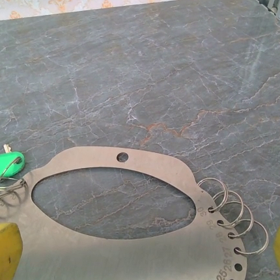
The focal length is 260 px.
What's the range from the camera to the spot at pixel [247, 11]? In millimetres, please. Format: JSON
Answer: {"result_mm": 359}
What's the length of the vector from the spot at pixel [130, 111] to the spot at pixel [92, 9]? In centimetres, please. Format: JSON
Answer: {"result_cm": 23.7}
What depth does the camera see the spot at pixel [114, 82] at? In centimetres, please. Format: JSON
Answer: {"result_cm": 26.5}
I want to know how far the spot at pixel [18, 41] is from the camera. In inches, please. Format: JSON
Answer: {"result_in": 13.1}
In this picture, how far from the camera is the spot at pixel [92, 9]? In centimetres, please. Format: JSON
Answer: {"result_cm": 38.6}
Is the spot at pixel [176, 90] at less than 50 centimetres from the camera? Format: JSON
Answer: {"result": true}
